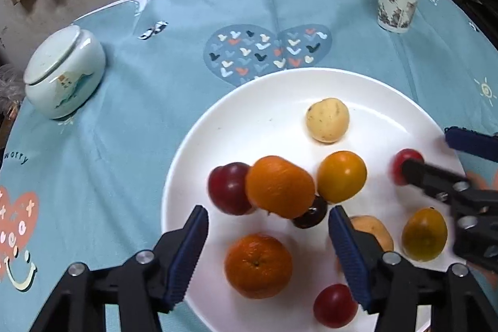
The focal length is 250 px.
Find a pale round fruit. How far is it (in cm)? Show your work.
Location: (327, 120)
Edge pixels: (327, 97), (327, 144)
Apparent span = 144 − 97 = 47 px
True span ≈ 3.9 cm
Distance = focal length × true span ÷ apparent span = 250 × 3.9 ÷ 47 = 20.7 cm
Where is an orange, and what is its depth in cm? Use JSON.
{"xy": [280, 186], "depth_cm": 13.8}
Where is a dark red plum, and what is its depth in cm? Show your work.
Location: (227, 187)
Edge pixels: (227, 164), (231, 214)
Apparent span = √((231 − 227)² + (214 − 164)²) = 50 px
True span ≈ 3.6 cm
Distance = focal length × true span ÷ apparent span = 250 × 3.6 ÷ 50 = 18.0 cm
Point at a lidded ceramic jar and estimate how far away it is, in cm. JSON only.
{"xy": [62, 71], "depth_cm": 21.4}
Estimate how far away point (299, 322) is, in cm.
14.8
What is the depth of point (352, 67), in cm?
27.3
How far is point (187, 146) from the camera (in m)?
0.19
